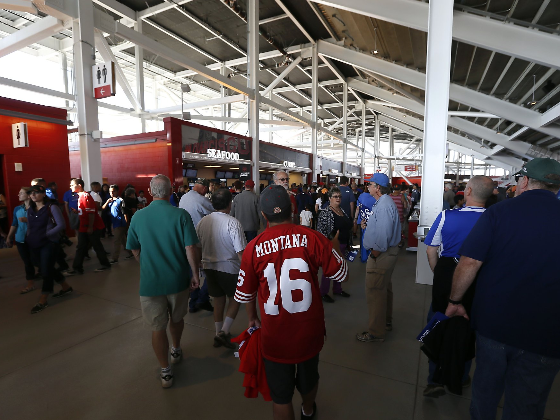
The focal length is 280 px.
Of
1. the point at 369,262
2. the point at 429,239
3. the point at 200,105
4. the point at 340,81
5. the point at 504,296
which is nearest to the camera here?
the point at 504,296

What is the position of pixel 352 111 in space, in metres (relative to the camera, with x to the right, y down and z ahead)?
(6.82, -9.21, 25.48)

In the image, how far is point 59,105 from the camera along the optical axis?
60.1ft

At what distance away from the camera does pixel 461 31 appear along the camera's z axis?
7037mm

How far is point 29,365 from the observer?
2709 mm

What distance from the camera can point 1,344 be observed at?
307cm

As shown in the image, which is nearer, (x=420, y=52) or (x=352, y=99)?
(x=420, y=52)

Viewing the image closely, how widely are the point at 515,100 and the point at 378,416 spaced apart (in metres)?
17.7

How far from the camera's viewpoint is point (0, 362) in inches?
109

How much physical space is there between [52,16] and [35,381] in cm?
882

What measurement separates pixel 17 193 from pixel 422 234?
10.1 meters

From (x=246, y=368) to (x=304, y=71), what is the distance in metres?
19.1

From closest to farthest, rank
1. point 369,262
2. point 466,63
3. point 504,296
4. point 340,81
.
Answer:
point 504,296 < point 369,262 < point 466,63 < point 340,81

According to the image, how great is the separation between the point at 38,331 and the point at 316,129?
17351mm

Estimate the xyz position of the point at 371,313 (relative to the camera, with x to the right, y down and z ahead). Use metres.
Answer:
(1.01, 1.14, 2.99)

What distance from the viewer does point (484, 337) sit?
152 cm

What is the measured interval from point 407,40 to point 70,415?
14124 mm

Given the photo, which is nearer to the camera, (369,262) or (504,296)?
(504,296)

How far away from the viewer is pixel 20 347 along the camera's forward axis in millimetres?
3007

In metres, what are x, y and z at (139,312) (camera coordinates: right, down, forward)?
(-1.86, 1.36, 3.73)

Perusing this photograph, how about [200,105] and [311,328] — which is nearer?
[311,328]

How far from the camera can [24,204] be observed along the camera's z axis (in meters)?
4.08

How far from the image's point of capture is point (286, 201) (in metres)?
1.62
